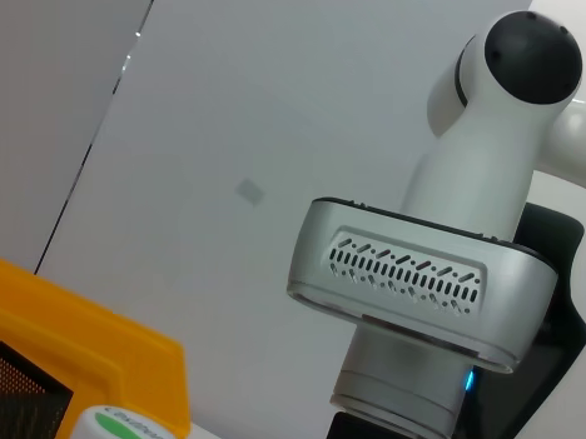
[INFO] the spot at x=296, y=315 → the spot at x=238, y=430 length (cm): 14
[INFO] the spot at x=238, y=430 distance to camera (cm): 86
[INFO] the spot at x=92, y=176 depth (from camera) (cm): 89
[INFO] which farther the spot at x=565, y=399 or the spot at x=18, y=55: spot at x=565, y=399
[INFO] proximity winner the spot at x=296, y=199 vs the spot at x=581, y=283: spot at x=296, y=199
